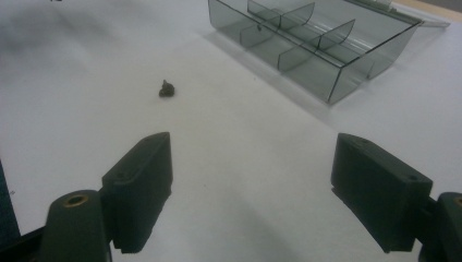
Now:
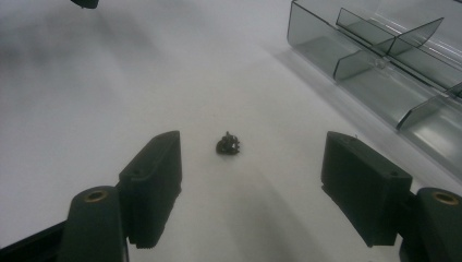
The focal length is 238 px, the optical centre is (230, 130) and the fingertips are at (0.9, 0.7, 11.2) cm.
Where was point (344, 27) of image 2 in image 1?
[254, 14]
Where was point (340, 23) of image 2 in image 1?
[250, 11]
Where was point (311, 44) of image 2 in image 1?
[230, 27]
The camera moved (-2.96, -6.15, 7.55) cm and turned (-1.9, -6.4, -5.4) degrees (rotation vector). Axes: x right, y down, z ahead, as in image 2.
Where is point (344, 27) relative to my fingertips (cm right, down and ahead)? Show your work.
In image 1: (254, 14)
Lens distortion: small
Corrected for the turn = (254, 14) rotated by (1.9, 6.4, 5.4) degrees = (294, 6)
Shift in x = 294 − 344 = -50 px
Pixels from centre = 294 − 230 = 64 px
Depth = (focal length × move right − pixels from centre × move ahead) ÷ shift = (238 × (-2.96) − 64 × 7.55) ÷ (-50) = (-704.48 − 483.2) ÷ (-50) = -1187.68 ÷ (-50) = 23.8 cm
Right of the camera ≈ 11.6 cm
Down from the camera ≈ -10.4 cm
From the fingertips = (right, down, depth) − fingertips = (11.6, -10.4, 23.8) − (0.9, 0.7, 11.2) = (10.7, -11.1, 12.6) cm
Would the fingertips close on that exact spot? no
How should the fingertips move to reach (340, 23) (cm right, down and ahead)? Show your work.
In image 1: (250, 11)
Lens distortion: small
Corrected for the turn = (250, 11) rotated by (1.9, 6.4, 5.4) degrees = (290, 2)
Shift in x = 290 − 340 = -50 px
Pixels from centre = 290 − 230 = 60 px
Depth = (focal length × move right − pixels from centre × move ahead) ÷ shift = (238 × (-2.96) − 60 × 7.55) ÷ (-50) = (-704.48 − 453) ÷ (-50) = -1157.48 ÷ (-50) = 23.1 cm
Right of the camera ≈ 10.8 cm
Down from the camera ≈ -10.6 cm
From the fingertips = (right, down, depth) − fingertips = (10.8, -10.6, 23.1) − (0.9, 0.7, 11.2) = (9.9, -11.3, 11.9) cm
Would the fingertips close on that exact spot? no
